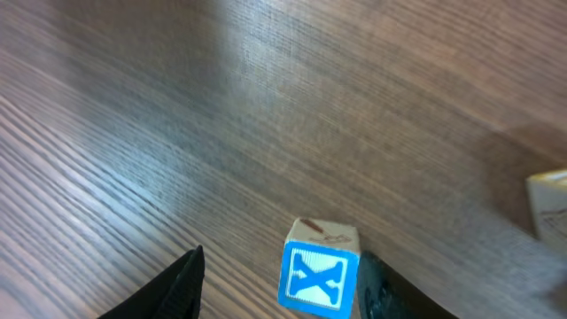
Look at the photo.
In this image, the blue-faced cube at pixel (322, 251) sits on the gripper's right.
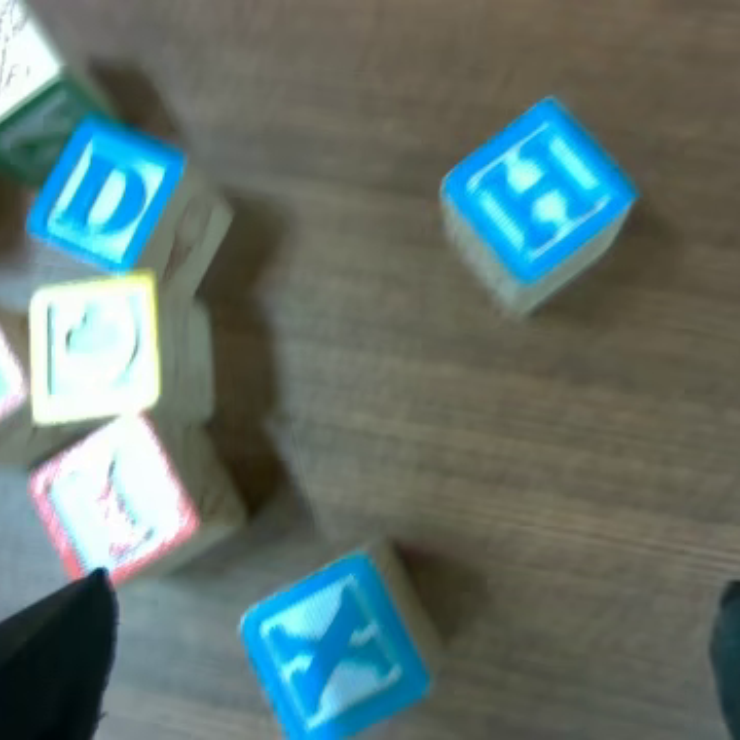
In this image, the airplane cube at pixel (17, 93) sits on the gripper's left.
